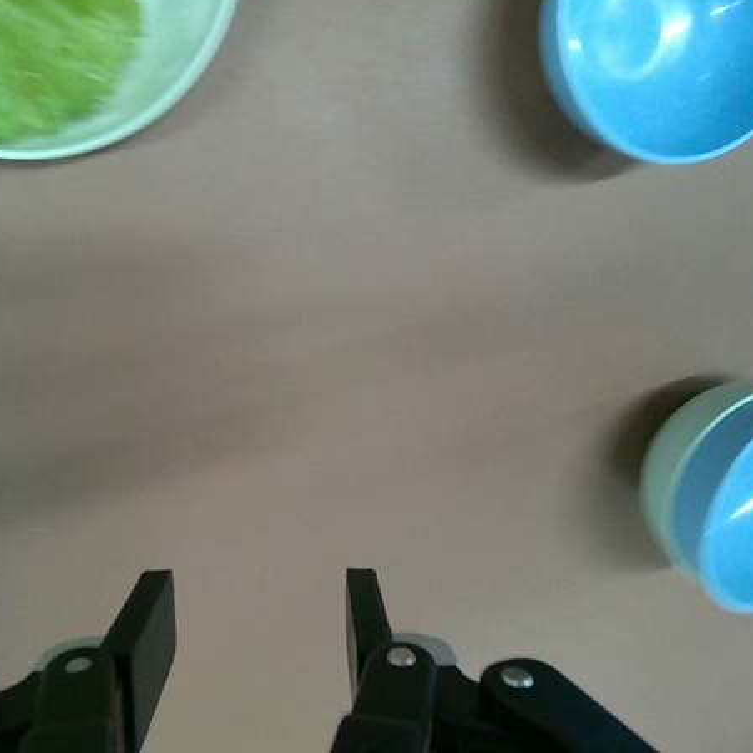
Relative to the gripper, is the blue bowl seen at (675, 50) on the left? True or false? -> false
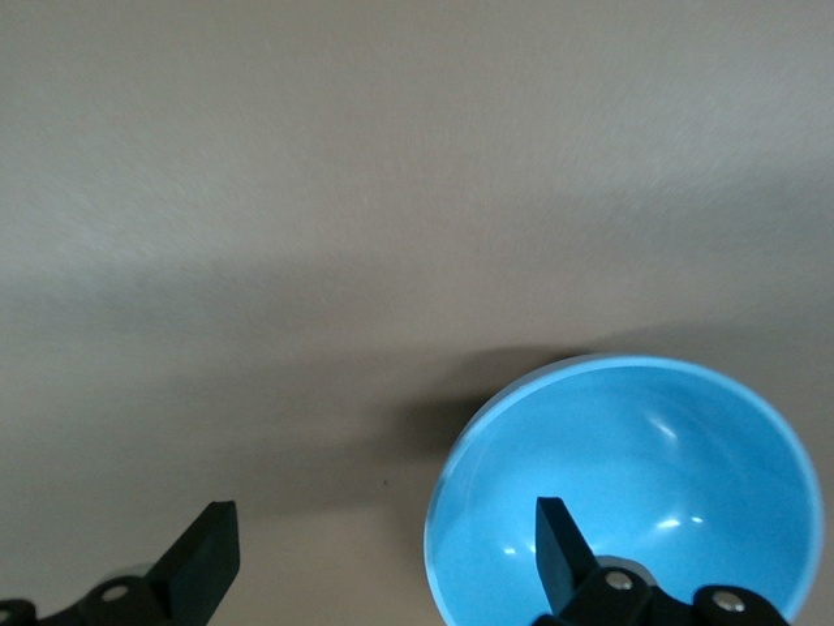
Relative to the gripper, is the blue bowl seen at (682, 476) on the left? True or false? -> false
